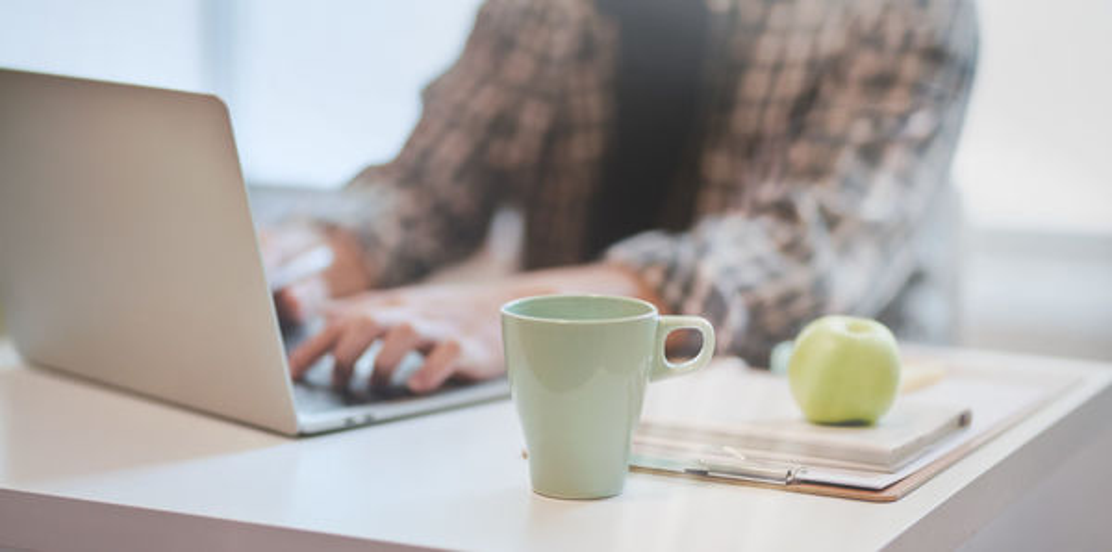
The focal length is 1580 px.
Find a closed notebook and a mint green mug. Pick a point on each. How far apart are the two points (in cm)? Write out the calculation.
Closed notebook: pixel (779, 423), depth ~ 99.0 cm
Mint green mug: pixel (586, 384), depth ~ 85.2 cm
Gap in the image plane ~ 12.8 cm
Depth gap = 99.0 - 85.2 = 13.8 cm
Distance = sqrt(gap in the image plane**2 + depth gap**2) = sqrt(12.8**2 + 13.8**2) = 18.8 cm
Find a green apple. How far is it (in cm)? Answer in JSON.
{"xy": [844, 371], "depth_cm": 97.6}
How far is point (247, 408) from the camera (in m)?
1.001
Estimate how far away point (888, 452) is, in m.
0.911
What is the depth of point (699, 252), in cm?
135.6
